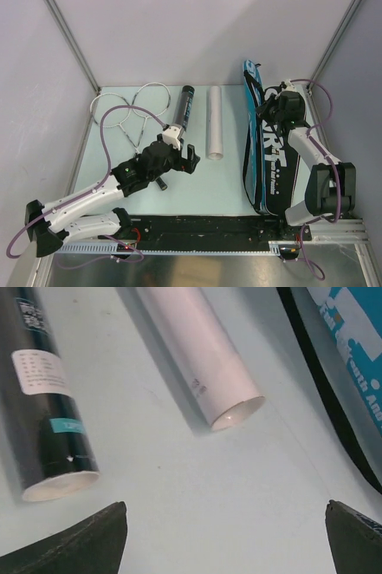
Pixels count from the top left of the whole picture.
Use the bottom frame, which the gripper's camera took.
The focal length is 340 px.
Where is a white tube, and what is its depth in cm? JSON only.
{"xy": [193, 339], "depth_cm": 34.4}
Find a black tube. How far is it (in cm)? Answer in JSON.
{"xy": [24, 383], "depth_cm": 28.5}
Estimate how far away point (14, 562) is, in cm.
8.4
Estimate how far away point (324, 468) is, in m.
0.40
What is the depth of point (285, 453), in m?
0.40
